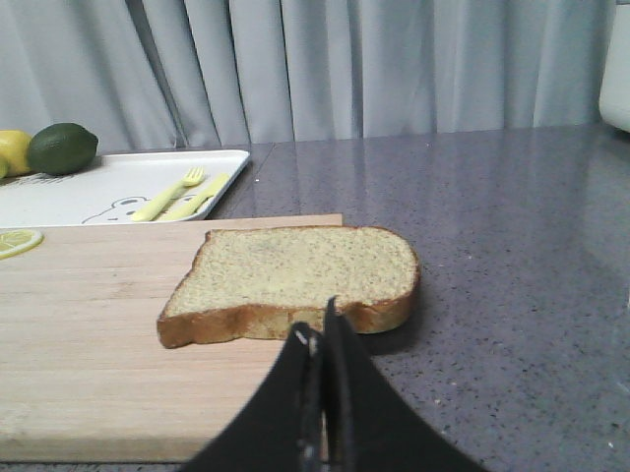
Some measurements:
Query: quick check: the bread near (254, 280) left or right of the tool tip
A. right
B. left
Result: B
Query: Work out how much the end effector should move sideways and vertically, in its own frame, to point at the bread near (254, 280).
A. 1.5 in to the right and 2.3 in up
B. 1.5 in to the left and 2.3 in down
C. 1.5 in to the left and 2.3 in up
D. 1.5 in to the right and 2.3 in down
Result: B
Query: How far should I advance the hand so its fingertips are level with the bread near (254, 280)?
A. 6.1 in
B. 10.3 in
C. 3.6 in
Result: A
